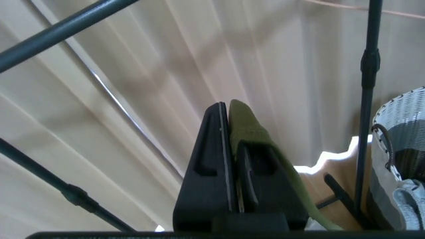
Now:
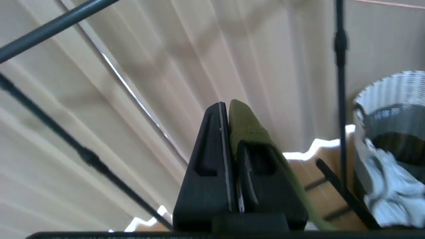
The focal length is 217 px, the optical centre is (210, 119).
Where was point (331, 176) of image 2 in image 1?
[341, 194]
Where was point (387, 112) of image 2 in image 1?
[405, 128]
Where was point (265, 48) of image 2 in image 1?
[275, 61]
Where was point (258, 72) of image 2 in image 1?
[266, 86]
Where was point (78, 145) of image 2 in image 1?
[61, 182]
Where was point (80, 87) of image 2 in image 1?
[67, 106]
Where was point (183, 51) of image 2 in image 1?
[183, 65]
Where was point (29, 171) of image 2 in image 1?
[11, 195]
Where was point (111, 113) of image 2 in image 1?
[102, 133]
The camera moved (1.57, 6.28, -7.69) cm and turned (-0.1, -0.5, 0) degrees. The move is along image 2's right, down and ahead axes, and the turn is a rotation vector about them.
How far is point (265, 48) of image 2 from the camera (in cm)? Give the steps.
In image 1: (275, 61)
Lens distortion: small
With the camera's turn undone = (275, 61) rotated by (0.1, 0.5, 0) degrees = (277, 60)
Parallax in x = 277 - 265 = 12 px
Pixels from centre = 277 - 210 = 67 px
Depth = (focal length × move right - pixels from centre × move ahead) / parallax = (217 × 1.57 - 67 × (-7.69)) / 12 = (340.69 - (-515.23)) / 12 = 855.92 / 12 = 71.3 cm
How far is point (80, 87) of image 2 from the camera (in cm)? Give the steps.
In image 1: (67, 106)
Lens distortion: small
With the camera's turn undone = (67, 106) rotated by (0.1, 0.5, 0) degrees = (70, 106)
Parallax in y = 106 - 87 = 19 px
Pixels from centre = 106 - 119 = -13 px
Depth = (focal length × move down - pixels from centre × move ahead) / parallax = (217 × 6.28 - (-13) × (-7.69)) / 19 = (1362.76 - 99.97) / 19 = 1262.79 / 19 = 66.5 cm
